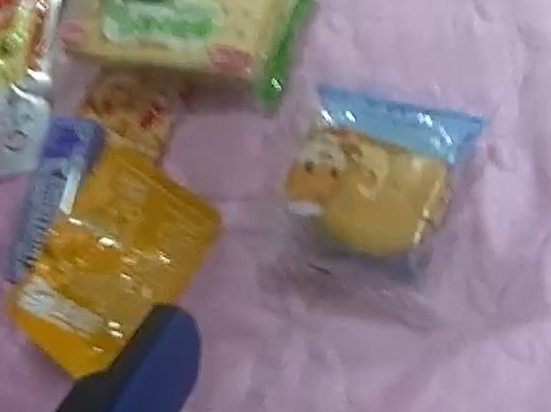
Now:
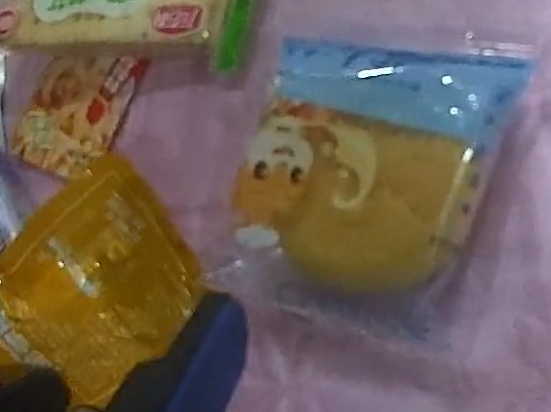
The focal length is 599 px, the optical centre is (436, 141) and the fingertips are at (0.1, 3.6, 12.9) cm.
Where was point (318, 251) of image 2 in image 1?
[345, 223]
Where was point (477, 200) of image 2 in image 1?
[447, 200]
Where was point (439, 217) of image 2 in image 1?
[425, 207]
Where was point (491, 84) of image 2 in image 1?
[460, 129]
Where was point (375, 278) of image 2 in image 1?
[380, 244]
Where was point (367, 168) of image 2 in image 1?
[382, 171]
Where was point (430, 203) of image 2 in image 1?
[420, 197]
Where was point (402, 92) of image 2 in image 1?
[404, 127]
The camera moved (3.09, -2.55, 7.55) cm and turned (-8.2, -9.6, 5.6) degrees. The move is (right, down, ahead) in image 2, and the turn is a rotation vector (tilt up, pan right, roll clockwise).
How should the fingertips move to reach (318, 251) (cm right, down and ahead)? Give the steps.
Same point in image 1: (345, 223)
Lens distortion: small
Without the rotation = (345, 223) rotated by (8.2, 9.6, -5.6) degrees = (451, 140)
Shift in x = 451 − 318 = 133 px
Pixels from centre = 451 − 436 = 15 px
Depth = (focal length × move right − pixels from centre × move ahead) / shift = (599 × 3.09 − 15 × 7.55) / 133 = (1850.91 − 113.25) / 133 = 1737.66 / 133 = 13.1 cm
Right of the camera = (x − centre x) × depth / focal length = (318 − 436) × 13.1 / 599 = -2.6 cm
Down from the camera = (y − centre y) × depth / focal length = (251 − 141) × 13.1 / 599 = 2.4 cm
From the fingertips = (right, down, depth) − fingertips = (-2.6, 2.4, 13.1) − (0.1, 3.6, 12.9) = (-2.7, -1.2, 0.2) cm
Between the fingers? maybe
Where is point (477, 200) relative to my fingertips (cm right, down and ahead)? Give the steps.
Same point in image 1: (447, 200)
Lens distortion: small
Without the rotation = (447, 200) rotated by (8.2, 9.6, -5.6) degrees = (550, 108)
Shift in y = 108 − 200 = -92 px
Pixels from centre = 108 − 141 = -33 px
Depth = (focal length × move down − pixels from centre × move ahead) / shift = (599 × (-2.55) − (-33) × 7.55) / (-92) = (-1527.45 − (-249.15)) / (-92) = -1278.3 / (-92) = 13.9 cm
Right of the camera = (x − centre x) × depth / focal length = (477 − 436) × 13.9 / 599 = 1.0 cm
Down from the camera = (y − centre y) × depth / focal length = (200 − 141) × 13.9 / 599 = 1.4 cm
From the fingertips = (right, down, depth) − fingertips = (1.0, 1.4, 13.9) − (0.1, 3.6, 12.9) = (0.9, -2.2, 1.0) cm
Between the fingers? no
